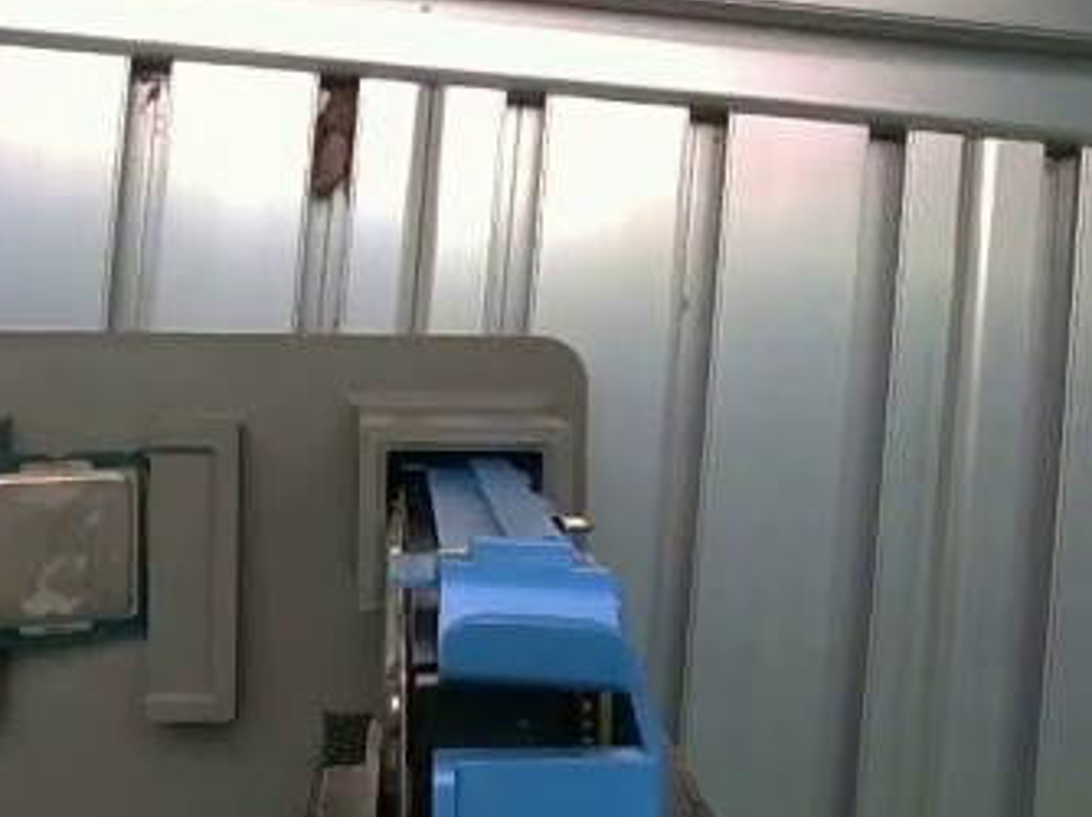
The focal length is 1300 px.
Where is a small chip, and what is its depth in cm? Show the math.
Location: (50, 524)
Edges: (52, 459), (52, 635)
Size in pixels = 635 - 459 = 176 px
Physical size ~ 3.5 cm
Distance from the camera = focal length * physical size / size in pixels = 1300 * 3.5 / 176 = 25.9 cm
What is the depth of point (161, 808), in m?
0.258
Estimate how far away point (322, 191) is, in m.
0.276
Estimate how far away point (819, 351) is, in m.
0.280
